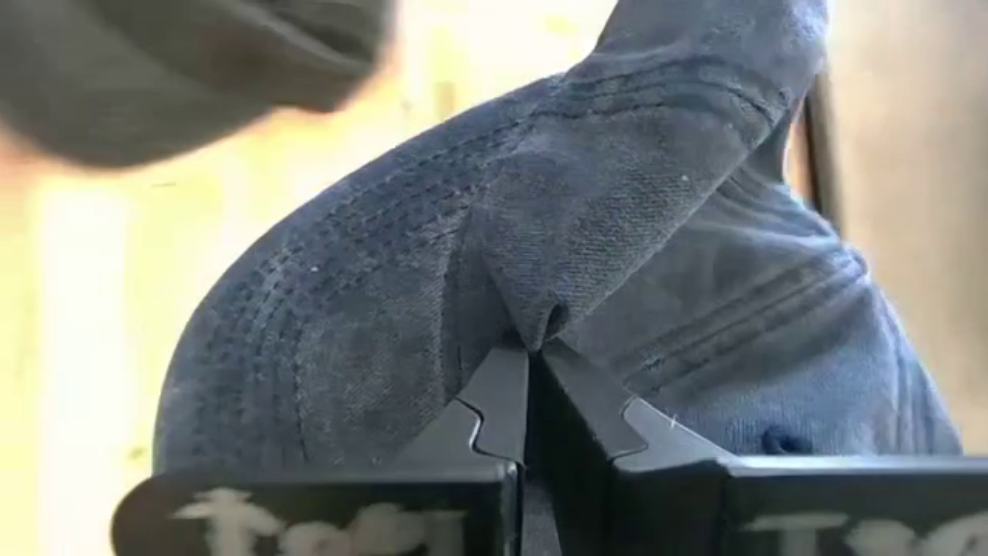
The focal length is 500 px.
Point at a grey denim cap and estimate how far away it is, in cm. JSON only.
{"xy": [139, 77], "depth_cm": 25.4}
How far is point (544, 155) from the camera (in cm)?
11.5
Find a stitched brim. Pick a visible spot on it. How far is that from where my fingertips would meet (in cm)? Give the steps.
Where the fingertips would meet: pixel (542, 365), depth ≈ 10.9 cm
Stitched brim: pixel (111, 113), depth ≈ 25.4 cm
Forward = object depth - fingertip depth = 25.4 - 10.9 = 14.5 cm
Right of the fingertips ≈ -20.6 cm
Down from the fingertips ≈ -10.4 cm
Straight-line distance = √(forward² + right² + down²) = √(14.5² + (-20.6)² + (-10.4)²) = 27.3 cm
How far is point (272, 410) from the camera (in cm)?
11.4
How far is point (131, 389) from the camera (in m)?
0.273
